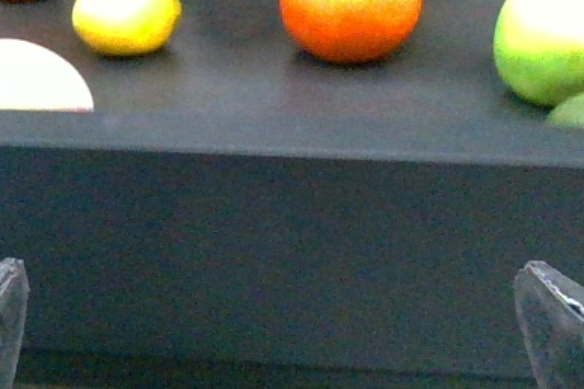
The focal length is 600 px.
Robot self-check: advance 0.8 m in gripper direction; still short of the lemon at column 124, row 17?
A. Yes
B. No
B
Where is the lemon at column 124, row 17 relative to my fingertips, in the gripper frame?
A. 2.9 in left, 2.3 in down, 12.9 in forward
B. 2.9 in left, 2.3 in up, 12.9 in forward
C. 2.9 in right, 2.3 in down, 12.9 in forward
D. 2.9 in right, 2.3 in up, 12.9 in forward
A
